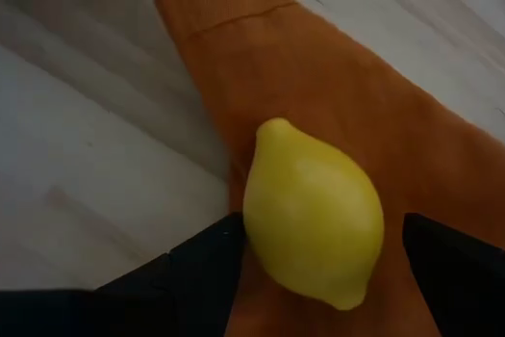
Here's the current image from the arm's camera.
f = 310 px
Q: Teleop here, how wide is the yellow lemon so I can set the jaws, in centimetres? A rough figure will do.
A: 4
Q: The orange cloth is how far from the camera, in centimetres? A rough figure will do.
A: 11
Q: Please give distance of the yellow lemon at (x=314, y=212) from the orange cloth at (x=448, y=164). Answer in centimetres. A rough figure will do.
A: 6
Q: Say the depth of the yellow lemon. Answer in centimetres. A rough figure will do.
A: 9
